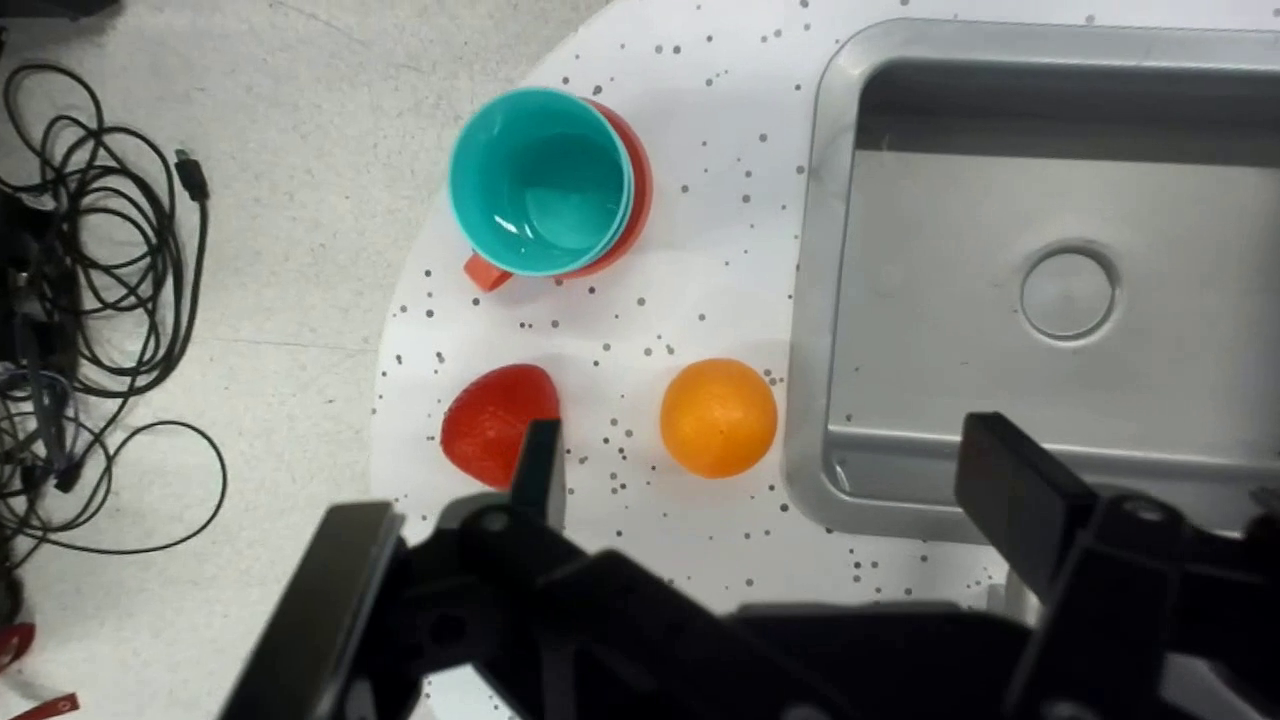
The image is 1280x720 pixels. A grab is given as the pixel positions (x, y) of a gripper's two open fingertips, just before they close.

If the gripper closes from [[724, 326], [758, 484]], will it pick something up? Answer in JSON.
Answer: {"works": true}

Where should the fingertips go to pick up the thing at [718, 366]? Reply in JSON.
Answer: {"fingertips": [[638, 407], [800, 416]]}

